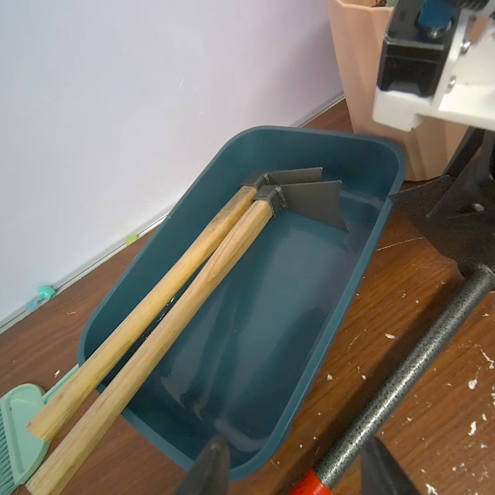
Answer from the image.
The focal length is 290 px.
the blade at pixel 311,200 from gripper fingertips	30.3 cm.
the dark speckled metal shaft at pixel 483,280 left-right offset relative to the gripper	Right: 17.0 cm.
tool tip to the dark speckled metal shaft along axis	16.5 cm.
